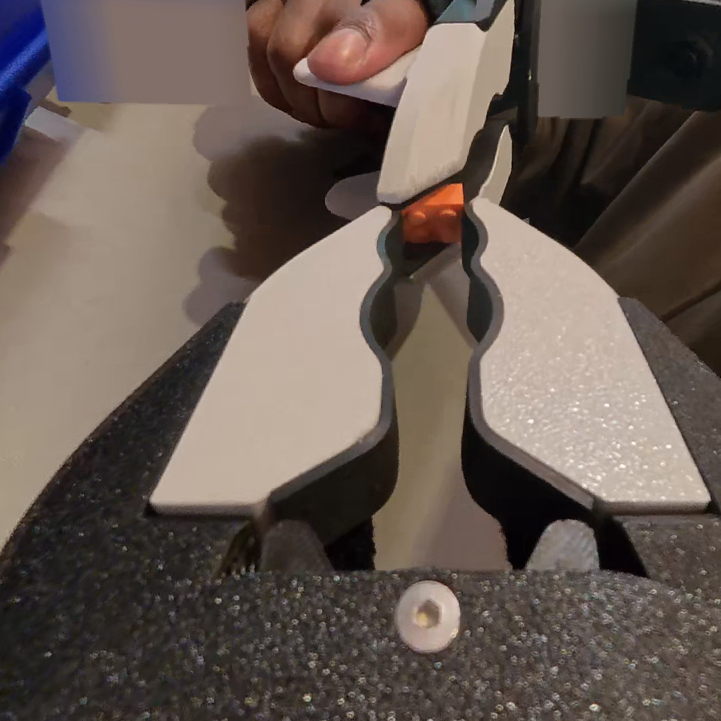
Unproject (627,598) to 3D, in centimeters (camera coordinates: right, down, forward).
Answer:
(2.6, 2.2, 5.4)

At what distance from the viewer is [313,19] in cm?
17.6

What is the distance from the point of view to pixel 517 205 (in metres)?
0.390

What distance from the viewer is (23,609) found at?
0.214ft

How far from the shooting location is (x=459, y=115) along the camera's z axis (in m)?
0.123

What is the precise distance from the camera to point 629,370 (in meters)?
0.078

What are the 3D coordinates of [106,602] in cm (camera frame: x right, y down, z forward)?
(-2.4, 2.3, 6.5)

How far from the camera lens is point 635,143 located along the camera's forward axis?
1.097 ft

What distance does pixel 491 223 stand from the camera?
0.359ft

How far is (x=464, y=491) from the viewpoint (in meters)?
0.232

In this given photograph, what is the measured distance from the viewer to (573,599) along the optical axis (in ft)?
0.178
